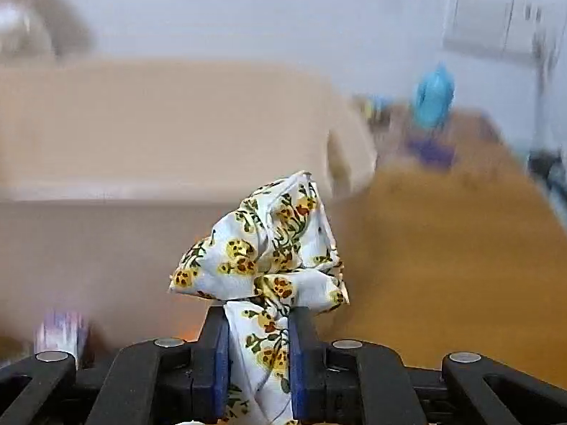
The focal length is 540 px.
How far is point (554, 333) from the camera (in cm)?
32.9
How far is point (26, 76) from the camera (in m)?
0.398
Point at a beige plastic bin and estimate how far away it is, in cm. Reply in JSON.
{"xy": [80, 177], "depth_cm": 44.3}
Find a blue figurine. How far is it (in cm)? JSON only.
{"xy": [436, 89], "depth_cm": 60.6}
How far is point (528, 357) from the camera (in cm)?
31.1
